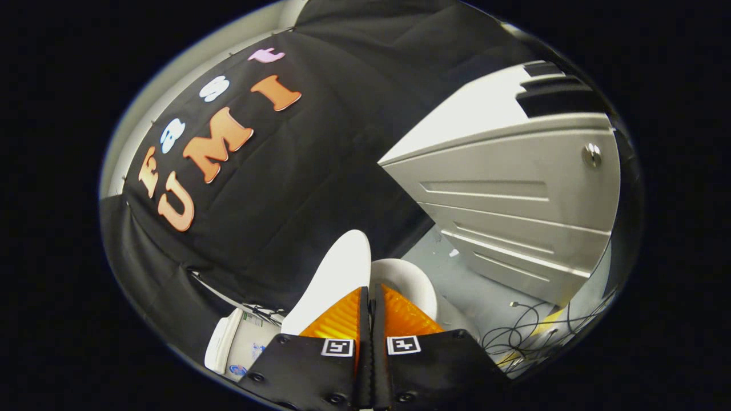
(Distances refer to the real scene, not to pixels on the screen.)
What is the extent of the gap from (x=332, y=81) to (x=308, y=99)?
202 mm

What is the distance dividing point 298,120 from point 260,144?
269mm

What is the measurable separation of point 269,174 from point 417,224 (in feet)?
3.354

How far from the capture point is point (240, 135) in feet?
2.564

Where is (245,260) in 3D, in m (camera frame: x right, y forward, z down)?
(-0.835, 0.973, 0.397)

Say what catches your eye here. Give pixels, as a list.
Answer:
- grey floor (474,285)
- white toilet lid (340,271)
- pale cabinet (514,188)
- round metal knob (591,154)
- white seat ring (408,279)

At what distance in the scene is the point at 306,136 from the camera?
2.945 feet

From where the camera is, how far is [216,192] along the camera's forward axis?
2.687 ft

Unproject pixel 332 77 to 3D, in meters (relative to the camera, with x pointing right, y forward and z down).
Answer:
(-0.234, 0.813, -0.904)

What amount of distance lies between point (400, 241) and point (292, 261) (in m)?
0.749

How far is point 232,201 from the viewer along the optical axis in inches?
34.22

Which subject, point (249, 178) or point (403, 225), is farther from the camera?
point (403, 225)

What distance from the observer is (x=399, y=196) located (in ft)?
3.818

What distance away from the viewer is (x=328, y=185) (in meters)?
1.012

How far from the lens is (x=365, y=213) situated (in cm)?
112.0

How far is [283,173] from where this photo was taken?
920mm
